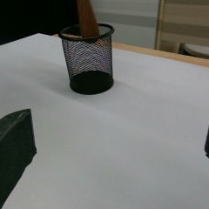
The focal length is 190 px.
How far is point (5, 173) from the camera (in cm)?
6.7
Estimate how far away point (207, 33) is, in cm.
128.3
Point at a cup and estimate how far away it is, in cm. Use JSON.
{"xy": [89, 59], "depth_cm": 29.4}
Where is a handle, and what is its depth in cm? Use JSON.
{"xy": [87, 17], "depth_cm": 30.6}
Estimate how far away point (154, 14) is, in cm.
139.3
